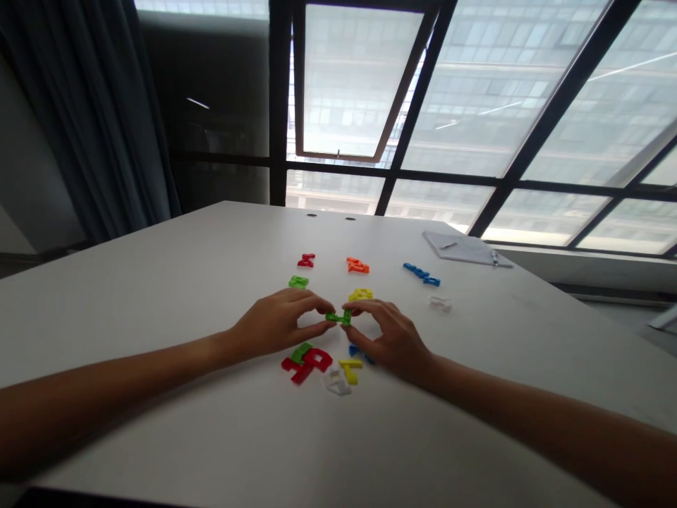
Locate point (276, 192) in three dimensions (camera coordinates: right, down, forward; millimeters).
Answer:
(-495, -642, 1685)

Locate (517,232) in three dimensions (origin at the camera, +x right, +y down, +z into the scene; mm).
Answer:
(1561, -246, 2129)

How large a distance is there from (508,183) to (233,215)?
192.8 cm

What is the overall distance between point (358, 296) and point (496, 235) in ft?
6.813

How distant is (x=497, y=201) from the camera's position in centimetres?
184.3

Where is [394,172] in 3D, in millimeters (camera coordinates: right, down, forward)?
(377, -749, 1573)

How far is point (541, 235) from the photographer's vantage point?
221.8cm

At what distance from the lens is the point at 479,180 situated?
1.752m

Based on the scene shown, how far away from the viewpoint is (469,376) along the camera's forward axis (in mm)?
273

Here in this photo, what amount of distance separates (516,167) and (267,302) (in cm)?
208.4

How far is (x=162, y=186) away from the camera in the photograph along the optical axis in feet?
4.939

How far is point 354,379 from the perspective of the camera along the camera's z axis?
28.7cm

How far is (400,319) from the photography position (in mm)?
294

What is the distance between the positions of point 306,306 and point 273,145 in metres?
1.689

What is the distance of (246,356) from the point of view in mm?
247

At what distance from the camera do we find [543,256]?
5.482 ft

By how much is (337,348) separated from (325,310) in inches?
3.59

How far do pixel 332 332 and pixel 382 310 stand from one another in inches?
5.24
